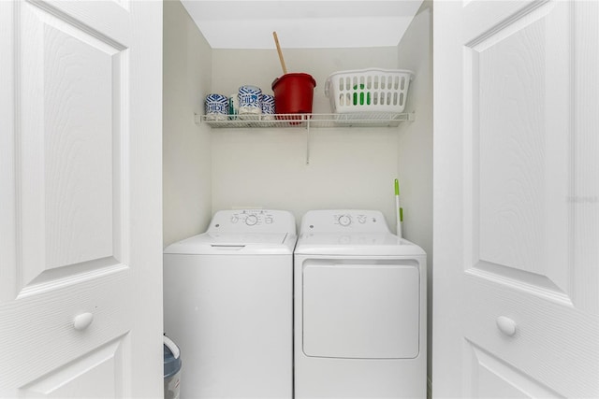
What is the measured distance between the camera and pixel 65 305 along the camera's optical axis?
575 mm

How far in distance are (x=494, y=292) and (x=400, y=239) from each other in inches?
41.4

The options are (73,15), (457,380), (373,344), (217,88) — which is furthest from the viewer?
(217,88)

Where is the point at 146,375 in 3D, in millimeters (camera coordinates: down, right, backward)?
(489, -425, -792)

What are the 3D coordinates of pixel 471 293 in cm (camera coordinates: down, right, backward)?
(22, 40, -67)

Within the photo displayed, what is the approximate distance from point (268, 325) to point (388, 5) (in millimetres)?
1982

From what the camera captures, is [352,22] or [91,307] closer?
[91,307]

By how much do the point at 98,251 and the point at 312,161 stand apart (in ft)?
5.31

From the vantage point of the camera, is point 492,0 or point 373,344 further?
point 373,344

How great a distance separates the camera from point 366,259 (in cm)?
142

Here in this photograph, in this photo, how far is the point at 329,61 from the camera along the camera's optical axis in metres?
2.13

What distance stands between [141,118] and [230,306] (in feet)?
3.19

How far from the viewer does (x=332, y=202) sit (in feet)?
6.97

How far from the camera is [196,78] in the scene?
184 cm

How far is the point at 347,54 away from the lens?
2117 millimetres

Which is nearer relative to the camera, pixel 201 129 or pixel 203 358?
pixel 203 358

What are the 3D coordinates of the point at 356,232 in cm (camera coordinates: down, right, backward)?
(22, 38, -192)

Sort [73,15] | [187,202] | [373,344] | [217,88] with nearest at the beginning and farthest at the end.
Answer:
[73,15]
[373,344]
[187,202]
[217,88]

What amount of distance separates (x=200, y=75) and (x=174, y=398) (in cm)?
183

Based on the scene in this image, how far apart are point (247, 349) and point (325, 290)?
47 cm

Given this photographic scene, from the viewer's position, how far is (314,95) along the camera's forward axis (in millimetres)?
2109

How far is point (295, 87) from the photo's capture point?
182 centimetres

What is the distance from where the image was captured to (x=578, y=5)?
1.49 ft
